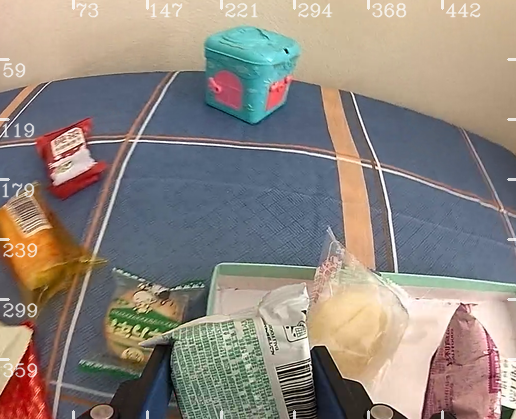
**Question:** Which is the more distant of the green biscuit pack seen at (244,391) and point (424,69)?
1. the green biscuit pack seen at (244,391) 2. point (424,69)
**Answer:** 2

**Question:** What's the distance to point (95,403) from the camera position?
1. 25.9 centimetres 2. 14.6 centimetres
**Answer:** 2

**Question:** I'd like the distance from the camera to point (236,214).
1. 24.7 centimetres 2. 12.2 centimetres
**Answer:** 1

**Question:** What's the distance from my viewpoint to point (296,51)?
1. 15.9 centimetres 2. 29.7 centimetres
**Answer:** 2

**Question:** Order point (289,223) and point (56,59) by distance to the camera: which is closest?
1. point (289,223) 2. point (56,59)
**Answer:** 1

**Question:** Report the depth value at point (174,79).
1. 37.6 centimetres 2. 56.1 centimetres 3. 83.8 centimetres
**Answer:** 1

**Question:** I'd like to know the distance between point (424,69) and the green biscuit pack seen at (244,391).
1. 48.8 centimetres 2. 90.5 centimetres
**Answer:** 1

